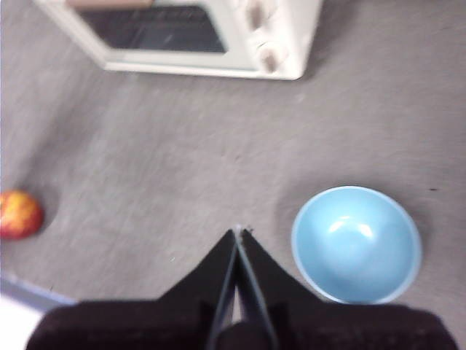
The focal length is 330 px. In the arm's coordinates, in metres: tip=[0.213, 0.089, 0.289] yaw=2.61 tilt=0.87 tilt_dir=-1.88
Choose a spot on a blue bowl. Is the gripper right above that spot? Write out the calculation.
Blue bowl: at (357, 242)
Spot straight below the gripper: (297, 305)
Offset right in the image: about 0.073 m
Offset up in the image: about 0.063 m
Image right, in the arm's axes = (cos(yaw), sin(yaw)) = (cos(2.61), sin(2.61)) = (-0.862, 0.507)
Image up, in the arm's axes = (-sin(yaw), cos(yaw)) = (-0.507, -0.862)
Move = offset right * image right + offset up * image up = 0.073 * (-0.862, 0.507) + 0.063 * (-0.507, -0.862) = (-0.095, -0.017) m
New position = tip + move = (0.213, 0.089) + (-0.095, -0.017) = (0.118, 0.072) m
Distance to move = sqrt((-0.095)^2 + (-0.017)^2) = 0.097 m
Lined up (within 0.02 m)? 0.097 >= 0.02, so no
